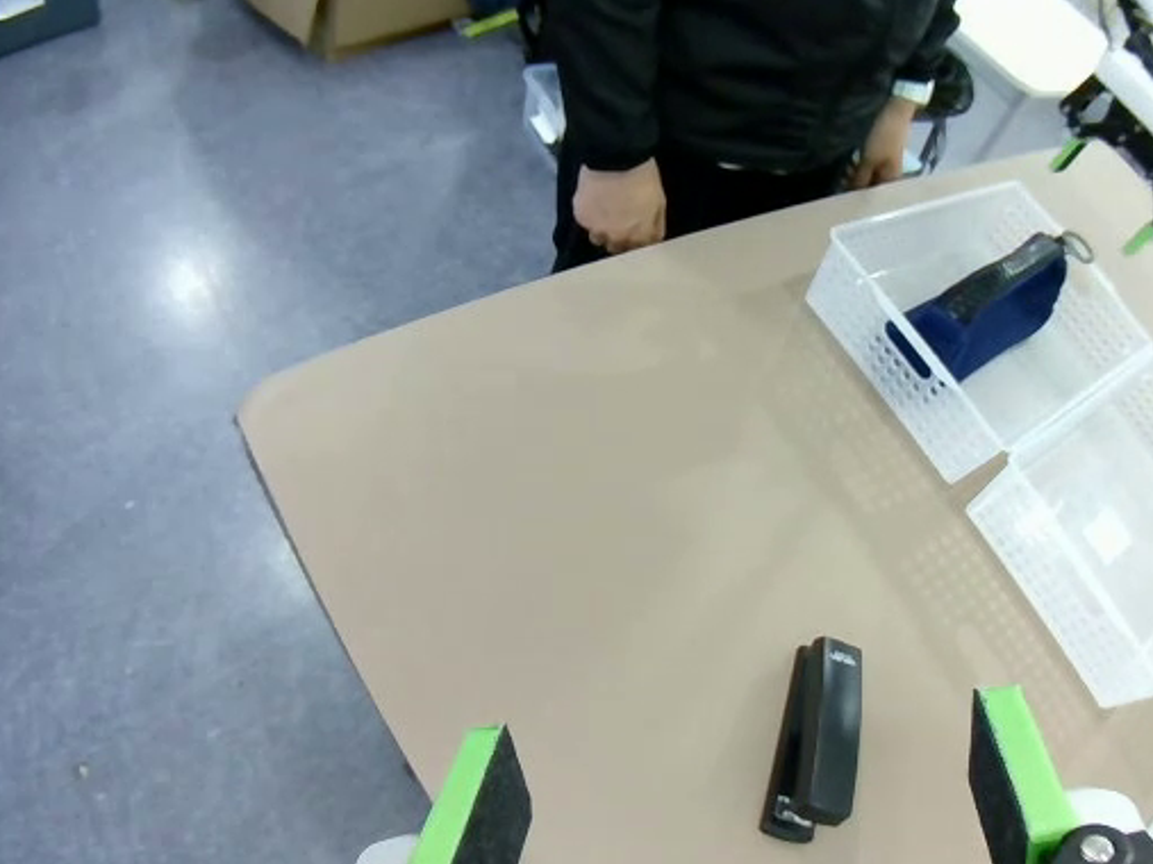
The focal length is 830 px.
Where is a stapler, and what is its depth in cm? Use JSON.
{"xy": [819, 737], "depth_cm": 43.4}
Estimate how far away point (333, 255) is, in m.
1.616
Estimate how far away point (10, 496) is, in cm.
116.6
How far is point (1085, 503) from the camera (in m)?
0.652
